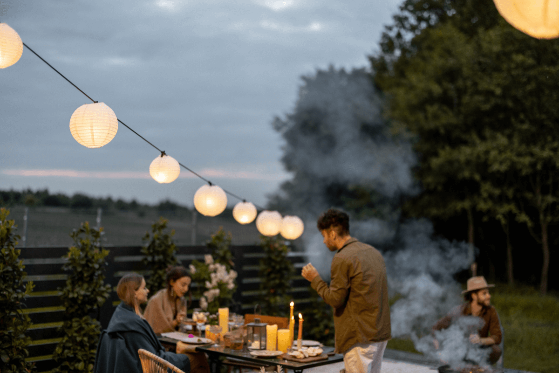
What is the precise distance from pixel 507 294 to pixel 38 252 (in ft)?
29.8

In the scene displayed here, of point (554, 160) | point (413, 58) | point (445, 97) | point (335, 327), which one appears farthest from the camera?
point (413, 58)

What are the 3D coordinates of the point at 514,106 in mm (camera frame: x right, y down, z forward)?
(4931, -1676, 9930)

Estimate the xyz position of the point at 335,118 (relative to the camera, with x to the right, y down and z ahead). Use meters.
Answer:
(1.66, -2.02, 14.08)

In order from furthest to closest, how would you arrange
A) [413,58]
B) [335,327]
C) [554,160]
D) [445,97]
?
[413,58] > [445,97] > [554,160] > [335,327]

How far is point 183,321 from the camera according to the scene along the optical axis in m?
4.99

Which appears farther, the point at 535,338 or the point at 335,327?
the point at 535,338

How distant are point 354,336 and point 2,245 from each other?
133 inches

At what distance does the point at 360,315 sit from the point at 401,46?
1276cm

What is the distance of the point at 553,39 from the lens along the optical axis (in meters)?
9.31

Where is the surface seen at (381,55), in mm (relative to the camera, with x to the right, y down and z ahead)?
(3229, -4141, 14945)

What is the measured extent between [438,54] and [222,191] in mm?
8391

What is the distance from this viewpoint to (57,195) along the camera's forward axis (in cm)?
1105

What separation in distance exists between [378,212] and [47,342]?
9.11 metres

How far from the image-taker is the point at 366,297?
328 cm

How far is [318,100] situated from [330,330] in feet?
27.7

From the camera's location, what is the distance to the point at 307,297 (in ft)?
27.9

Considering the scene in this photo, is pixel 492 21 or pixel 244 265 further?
pixel 492 21

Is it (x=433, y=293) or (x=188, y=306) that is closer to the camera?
(x=188, y=306)

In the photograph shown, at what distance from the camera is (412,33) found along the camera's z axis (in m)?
14.2

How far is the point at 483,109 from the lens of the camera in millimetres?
10141

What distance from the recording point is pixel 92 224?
9234mm

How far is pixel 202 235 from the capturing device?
31.7 feet
